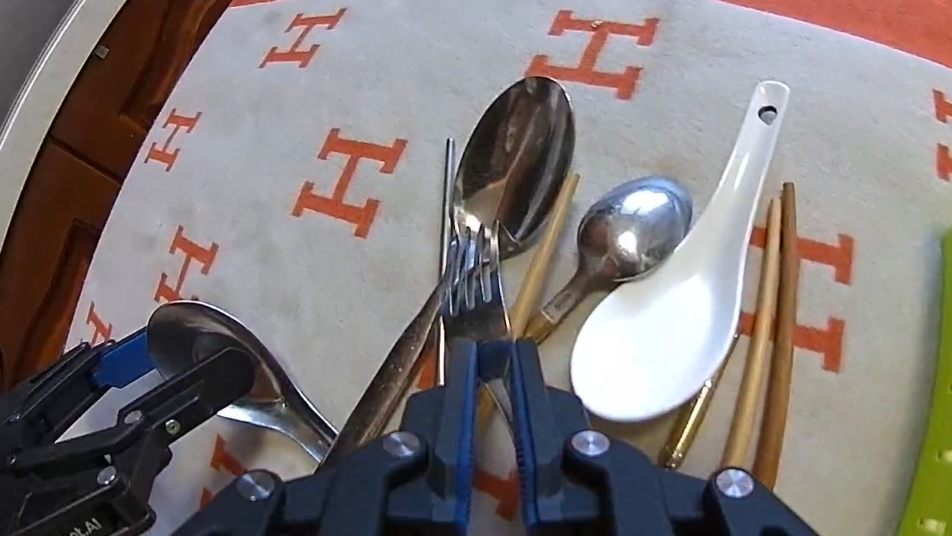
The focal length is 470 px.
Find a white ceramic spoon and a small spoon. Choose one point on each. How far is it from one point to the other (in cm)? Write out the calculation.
White ceramic spoon: at (675, 315), depth ≈ 12.8 cm
Small spoon: at (632, 230), depth ≈ 14.5 cm
Gap in the image plane ≈ 2.6 cm
Depth gap = 14.5 − 12.8 = 1.7 cm
Total distance = √(gap in the image plane² + depth gap²) = √(2.6² + 1.7²) = 3.1 cm
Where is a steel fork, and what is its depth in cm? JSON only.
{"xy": [478, 292], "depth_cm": 14.6}
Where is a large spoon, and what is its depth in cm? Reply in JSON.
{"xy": [521, 161], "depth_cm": 15.1}
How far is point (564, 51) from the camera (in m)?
0.184
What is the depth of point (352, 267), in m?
0.176
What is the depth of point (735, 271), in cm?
12.5
